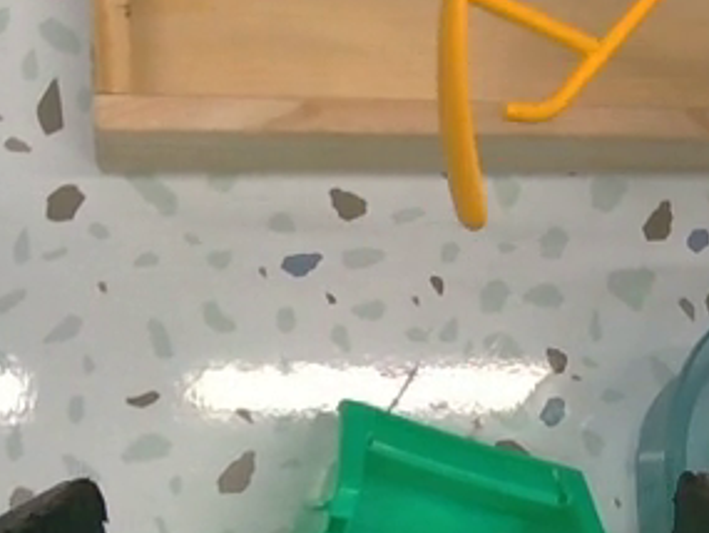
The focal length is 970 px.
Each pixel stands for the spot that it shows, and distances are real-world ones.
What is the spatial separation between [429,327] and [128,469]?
0.155 m

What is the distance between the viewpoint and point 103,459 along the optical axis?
431 millimetres

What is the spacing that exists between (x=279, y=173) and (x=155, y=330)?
3.77 inches

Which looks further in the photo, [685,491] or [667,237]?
[667,237]

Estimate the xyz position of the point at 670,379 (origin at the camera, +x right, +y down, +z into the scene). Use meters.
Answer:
(0.168, 0.060, 0.502)

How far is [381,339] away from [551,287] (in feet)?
0.313

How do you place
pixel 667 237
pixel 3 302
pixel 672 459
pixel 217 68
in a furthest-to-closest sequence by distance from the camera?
pixel 667 237
pixel 217 68
pixel 3 302
pixel 672 459

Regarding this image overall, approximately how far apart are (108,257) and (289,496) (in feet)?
0.448

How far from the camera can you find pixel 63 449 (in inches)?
16.88

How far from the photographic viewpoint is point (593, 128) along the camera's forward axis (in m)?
0.463

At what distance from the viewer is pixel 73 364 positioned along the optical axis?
0.438 m

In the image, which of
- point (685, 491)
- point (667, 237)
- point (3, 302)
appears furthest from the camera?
point (667, 237)

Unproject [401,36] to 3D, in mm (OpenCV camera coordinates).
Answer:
(25, -117, 505)

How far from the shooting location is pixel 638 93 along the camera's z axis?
52.9 centimetres

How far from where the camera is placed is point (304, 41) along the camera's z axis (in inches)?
19.39

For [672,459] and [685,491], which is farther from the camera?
[672,459]

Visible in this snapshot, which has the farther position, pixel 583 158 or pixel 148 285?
pixel 583 158

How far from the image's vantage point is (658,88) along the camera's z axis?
0.533 metres

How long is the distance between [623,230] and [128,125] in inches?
10.24

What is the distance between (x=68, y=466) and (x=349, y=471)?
131 millimetres

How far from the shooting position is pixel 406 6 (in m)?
0.510

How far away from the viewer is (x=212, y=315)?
45.7 cm

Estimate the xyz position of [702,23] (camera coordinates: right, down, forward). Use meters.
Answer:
(0.200, -0.139, 0.550)
